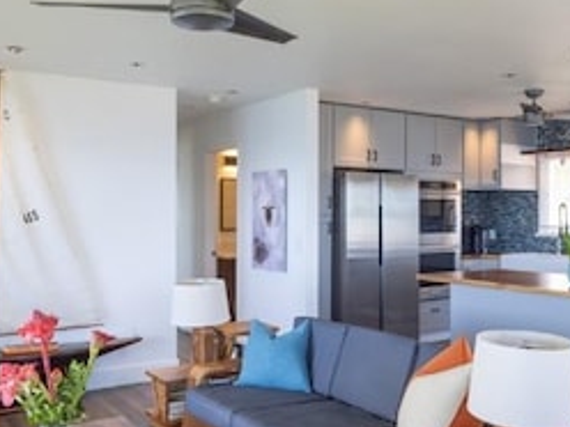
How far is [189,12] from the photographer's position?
108 inches

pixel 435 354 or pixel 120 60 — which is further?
pixel 120 60

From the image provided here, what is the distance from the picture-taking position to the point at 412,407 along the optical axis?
2.67 metres

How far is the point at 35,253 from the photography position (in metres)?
5.71

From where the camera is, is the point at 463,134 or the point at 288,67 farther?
the point at 463,134

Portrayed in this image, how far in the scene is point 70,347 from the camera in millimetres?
5305

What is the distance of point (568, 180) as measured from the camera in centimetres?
750

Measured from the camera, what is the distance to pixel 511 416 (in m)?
2.06

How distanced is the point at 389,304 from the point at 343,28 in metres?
3.32

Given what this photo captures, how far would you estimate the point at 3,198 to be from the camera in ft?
18.4

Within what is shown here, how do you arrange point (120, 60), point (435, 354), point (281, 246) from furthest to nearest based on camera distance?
point (281, 246) > point (120, 60) > point (435, 354)

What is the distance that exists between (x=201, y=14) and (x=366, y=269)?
419 centimetres

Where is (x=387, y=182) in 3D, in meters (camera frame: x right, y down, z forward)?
(1.04, -0.30, 6.75)

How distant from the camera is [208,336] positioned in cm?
449

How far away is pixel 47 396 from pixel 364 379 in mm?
1517

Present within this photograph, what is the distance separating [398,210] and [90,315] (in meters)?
3.05

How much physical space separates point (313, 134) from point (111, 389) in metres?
2.78

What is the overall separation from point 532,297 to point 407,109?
311 centimetres

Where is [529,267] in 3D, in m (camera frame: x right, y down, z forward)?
(2.82, 0.62, 7.46)

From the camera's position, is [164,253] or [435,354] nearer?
[435,354]

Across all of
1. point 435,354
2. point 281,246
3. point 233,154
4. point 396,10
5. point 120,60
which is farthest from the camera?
point 233,154

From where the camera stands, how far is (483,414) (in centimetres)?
213

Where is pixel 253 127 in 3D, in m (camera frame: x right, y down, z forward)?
(-0.27, -0.85, 7.08)
